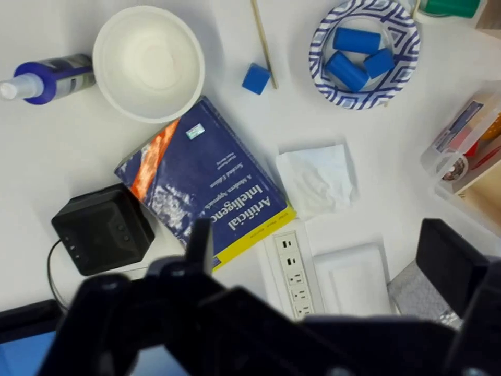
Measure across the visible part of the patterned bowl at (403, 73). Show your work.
Physical size ≈ 15.1 cm
Edges: (308, 55), (418, 55)
Apparent size = 418 − 308 = 110 px
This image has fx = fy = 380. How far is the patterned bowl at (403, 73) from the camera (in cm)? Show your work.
Depth = focal length × physical size ÷ apparent size = 380 × 15.1 ÷ 110 = 52.2 cm
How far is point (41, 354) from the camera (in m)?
0.721
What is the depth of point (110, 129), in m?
0.632
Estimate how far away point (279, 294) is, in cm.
74.3
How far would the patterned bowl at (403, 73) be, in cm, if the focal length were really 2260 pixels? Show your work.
Depth = focal length × physical size ÷ apparent size = 2260 × 15.1 ÷ 110 = 310.2 cm
